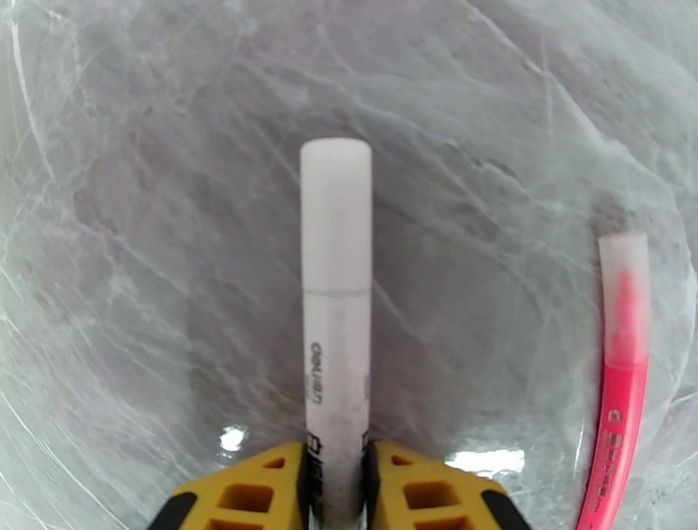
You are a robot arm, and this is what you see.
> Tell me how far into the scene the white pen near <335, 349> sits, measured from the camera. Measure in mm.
75 mm
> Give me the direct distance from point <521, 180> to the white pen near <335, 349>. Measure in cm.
6.1 cm
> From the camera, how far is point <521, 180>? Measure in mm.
81 mm
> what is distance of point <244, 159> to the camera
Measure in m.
0.085 m
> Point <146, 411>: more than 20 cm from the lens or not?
No
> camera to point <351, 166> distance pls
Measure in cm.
7.1 cm
